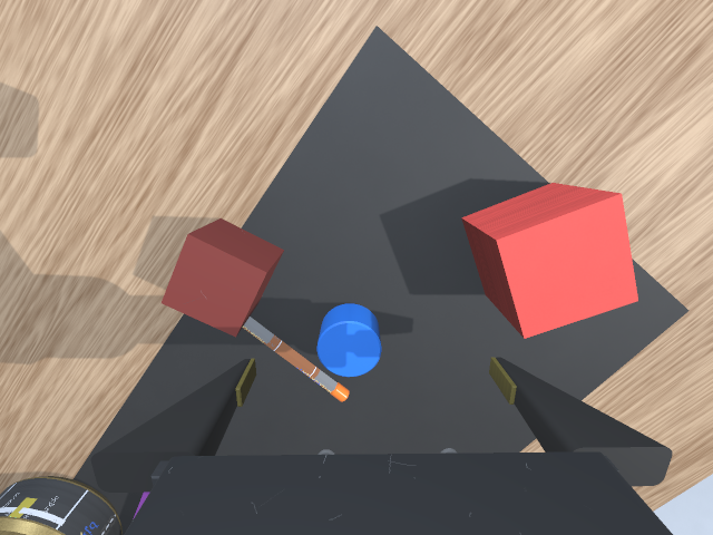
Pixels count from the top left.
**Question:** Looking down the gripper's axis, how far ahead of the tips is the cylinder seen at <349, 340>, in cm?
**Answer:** 1.7 cm

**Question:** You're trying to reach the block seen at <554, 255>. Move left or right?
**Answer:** Right

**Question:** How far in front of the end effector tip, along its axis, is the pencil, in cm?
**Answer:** 3.3 cm

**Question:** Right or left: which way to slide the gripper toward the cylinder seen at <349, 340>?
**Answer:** Left

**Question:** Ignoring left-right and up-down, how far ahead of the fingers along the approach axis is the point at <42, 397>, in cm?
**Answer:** 4.5 cm

